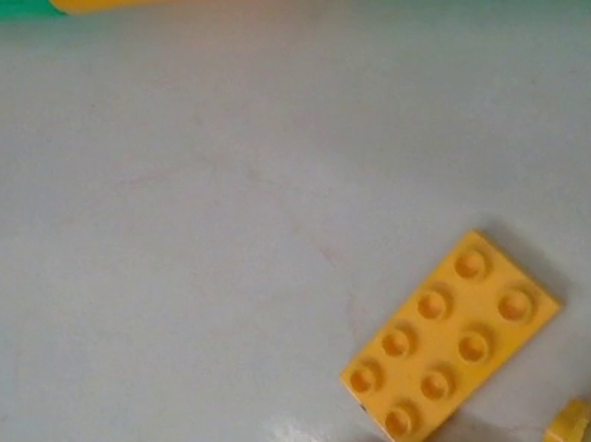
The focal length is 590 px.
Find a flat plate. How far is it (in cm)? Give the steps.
Pixel: (453, 342)
Opposite edges: (370, 415), (519, 266)
Size in the image = √((519 − 370)² + (415 − 266)²) = 211 px
Physical size ≈ 6.3 cm
Distance = focal length × physical size / size in the image = 590 × 6.3 / 211 = 17.6 cm
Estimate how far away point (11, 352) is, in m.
0.313
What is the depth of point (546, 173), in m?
0.164
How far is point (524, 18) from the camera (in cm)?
17.0
